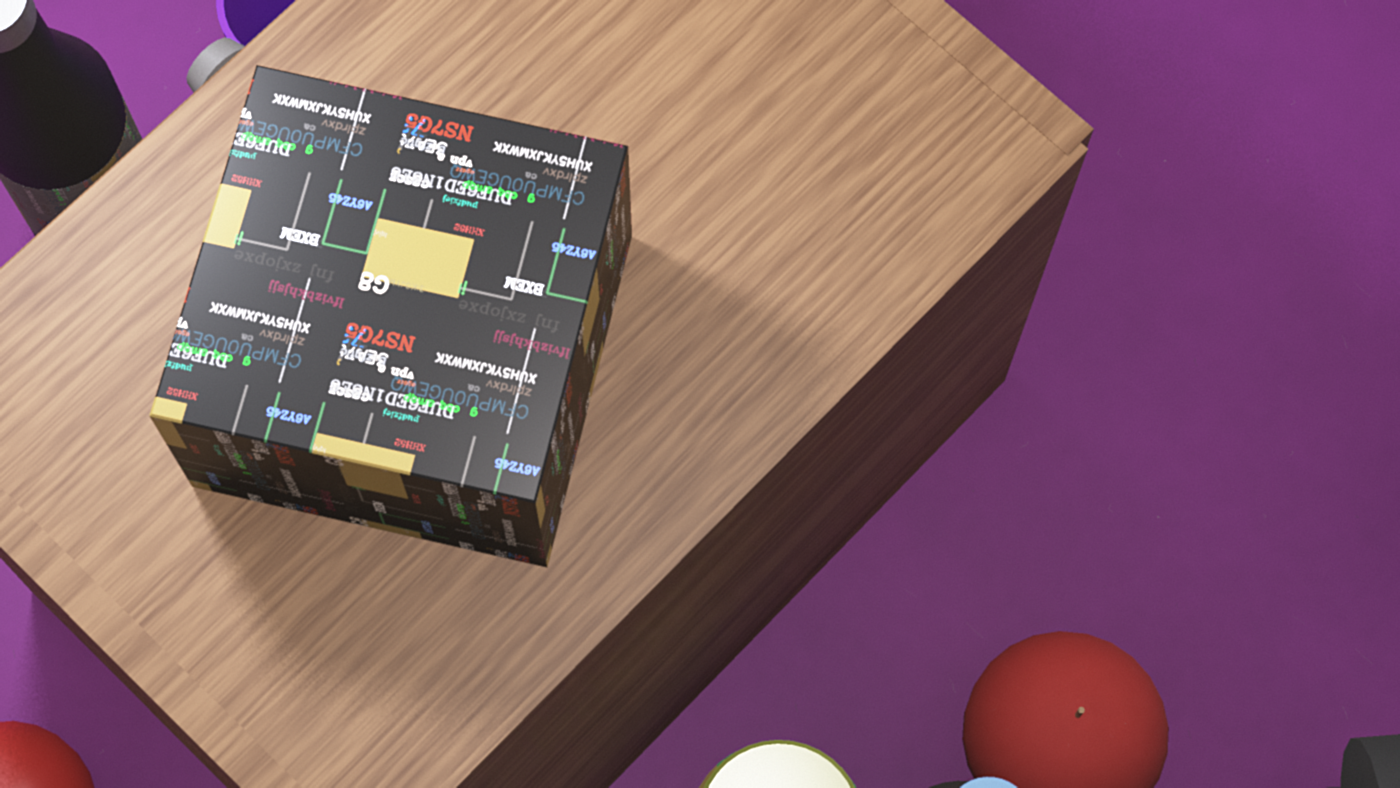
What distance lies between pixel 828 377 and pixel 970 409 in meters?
0.269

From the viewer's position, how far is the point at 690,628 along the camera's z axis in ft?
3.459

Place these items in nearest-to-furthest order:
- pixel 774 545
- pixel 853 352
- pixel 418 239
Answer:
pixel 418 239 → pixel 853 352 → pixel 774 545

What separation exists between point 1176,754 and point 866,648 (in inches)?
5.43

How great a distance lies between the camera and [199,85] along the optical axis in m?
1.058

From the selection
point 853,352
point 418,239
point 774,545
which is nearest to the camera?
point 418,239

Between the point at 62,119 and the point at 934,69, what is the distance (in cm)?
34.9

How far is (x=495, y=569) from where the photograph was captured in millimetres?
938

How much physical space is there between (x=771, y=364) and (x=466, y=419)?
0.135 meters

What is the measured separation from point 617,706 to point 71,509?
22.4 centimetres

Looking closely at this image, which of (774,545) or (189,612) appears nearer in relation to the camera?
(189,612)

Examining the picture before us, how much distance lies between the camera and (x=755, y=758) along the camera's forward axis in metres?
1.076

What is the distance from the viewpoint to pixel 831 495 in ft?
3.576

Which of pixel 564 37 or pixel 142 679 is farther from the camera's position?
pixel 564 37

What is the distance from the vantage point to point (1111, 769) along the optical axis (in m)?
1.114

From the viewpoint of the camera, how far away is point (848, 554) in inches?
47.75

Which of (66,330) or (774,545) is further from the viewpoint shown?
(774,545)

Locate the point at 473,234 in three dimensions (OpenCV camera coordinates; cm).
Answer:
(-7.1, -5.0, 88.7)

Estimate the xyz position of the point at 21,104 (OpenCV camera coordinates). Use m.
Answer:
(-0.262, -0.112, 1.087)

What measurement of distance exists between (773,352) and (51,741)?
1.212 ft

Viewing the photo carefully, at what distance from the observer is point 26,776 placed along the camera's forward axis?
1.116 m

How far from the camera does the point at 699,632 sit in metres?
1.077

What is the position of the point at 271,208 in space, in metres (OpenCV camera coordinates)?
(-0.136, -0.059, 0.889)
